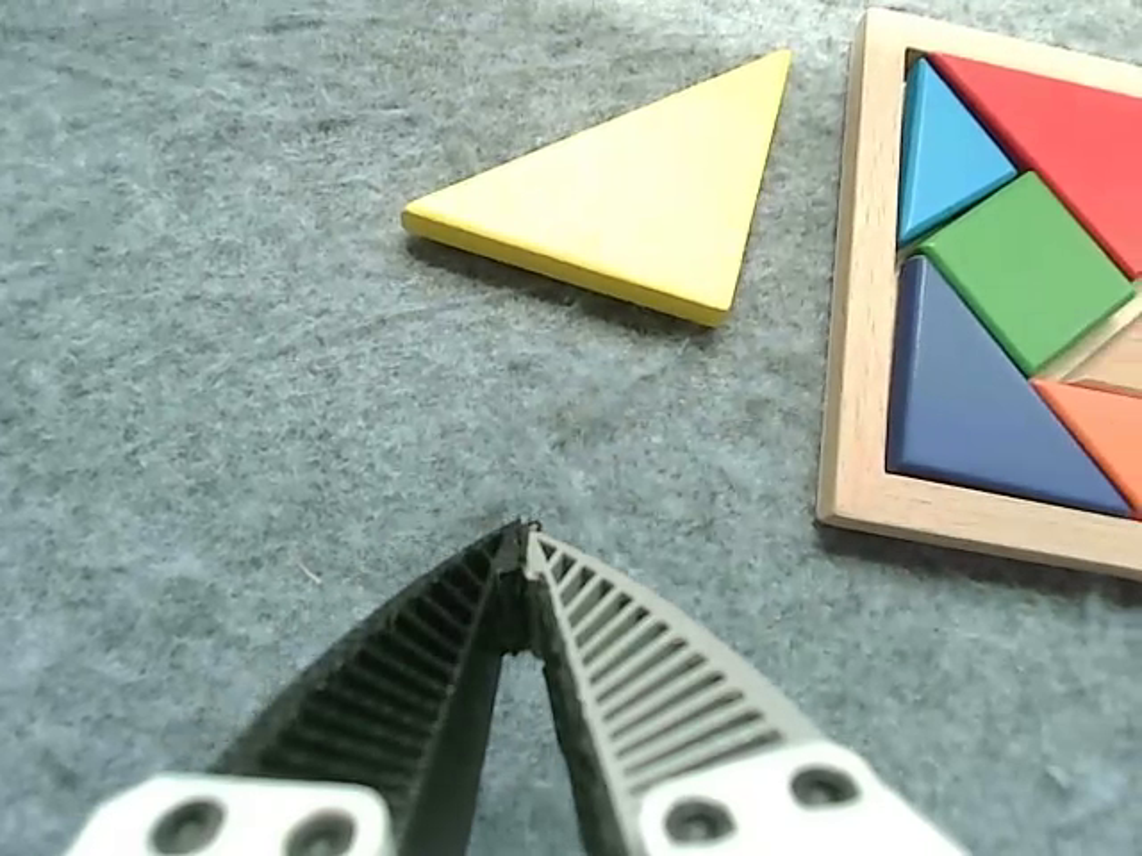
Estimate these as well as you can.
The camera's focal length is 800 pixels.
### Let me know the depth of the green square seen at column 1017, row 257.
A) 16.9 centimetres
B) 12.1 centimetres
A)

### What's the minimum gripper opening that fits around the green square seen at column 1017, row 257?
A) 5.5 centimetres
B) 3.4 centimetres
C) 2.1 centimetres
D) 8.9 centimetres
B)

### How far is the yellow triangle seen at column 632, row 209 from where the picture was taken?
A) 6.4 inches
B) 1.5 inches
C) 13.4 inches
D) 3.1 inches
A)

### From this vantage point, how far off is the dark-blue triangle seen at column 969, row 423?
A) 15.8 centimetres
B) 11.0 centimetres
A)

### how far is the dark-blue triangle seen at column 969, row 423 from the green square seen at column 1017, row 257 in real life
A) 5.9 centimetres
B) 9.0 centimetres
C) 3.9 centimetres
C)

